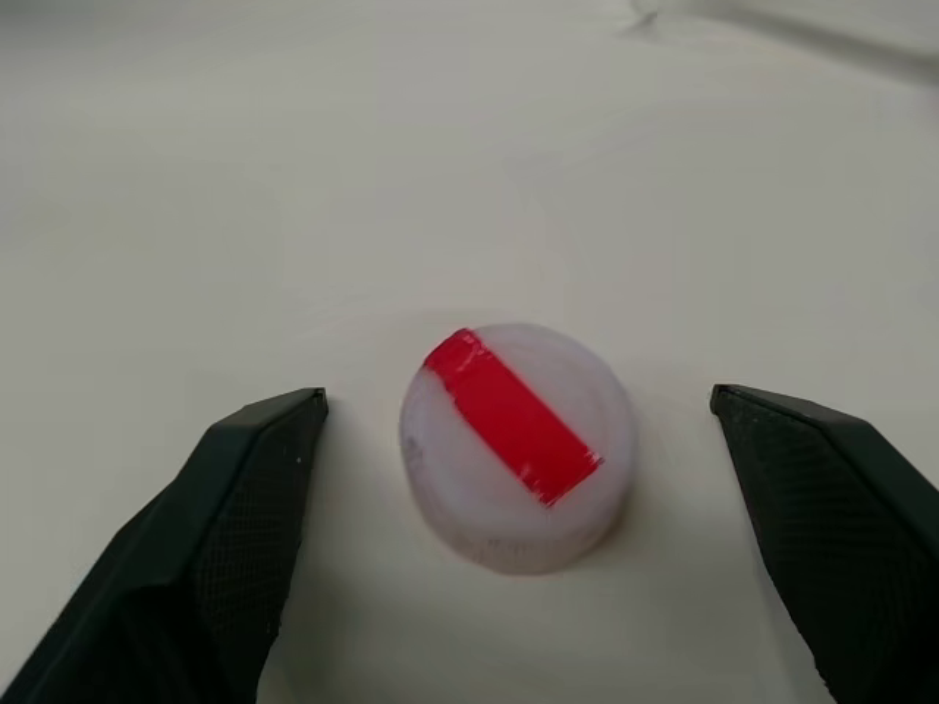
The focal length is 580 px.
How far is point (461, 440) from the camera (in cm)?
8.6
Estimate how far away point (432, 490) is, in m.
0.086
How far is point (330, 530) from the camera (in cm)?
9.1
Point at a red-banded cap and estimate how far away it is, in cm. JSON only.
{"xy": [517, 445], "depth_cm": 8.4}
